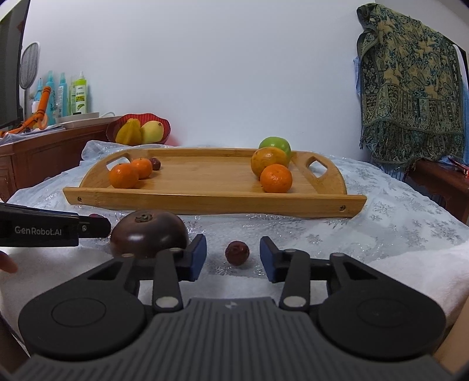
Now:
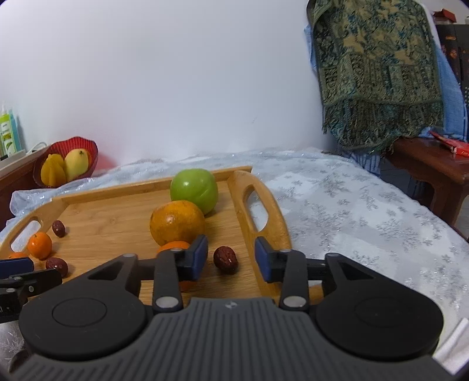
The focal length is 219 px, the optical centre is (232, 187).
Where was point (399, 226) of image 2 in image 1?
[410, 200]
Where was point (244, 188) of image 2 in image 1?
[306, 159]
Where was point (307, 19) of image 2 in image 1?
[357, 51]
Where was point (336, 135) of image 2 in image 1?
[370, 149]
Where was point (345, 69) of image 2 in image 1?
[383, 97]
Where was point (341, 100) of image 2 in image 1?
[377, 121]
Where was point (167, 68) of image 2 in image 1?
[240, 73]
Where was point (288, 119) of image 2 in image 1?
[332, 133]
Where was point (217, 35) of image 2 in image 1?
[284, 54]
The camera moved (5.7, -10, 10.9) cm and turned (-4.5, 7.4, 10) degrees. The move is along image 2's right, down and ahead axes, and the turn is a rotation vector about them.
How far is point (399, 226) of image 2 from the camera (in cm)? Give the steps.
In image 1: (410, 200)
Lens distortion: too large to triangulate
Estimated depth ≈ 21.0 cm
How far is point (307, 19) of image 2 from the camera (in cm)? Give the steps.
In image 1: (357, 51)
Lens distortion: too large to triangulate
Estimated depth ≈ 51.4 cm
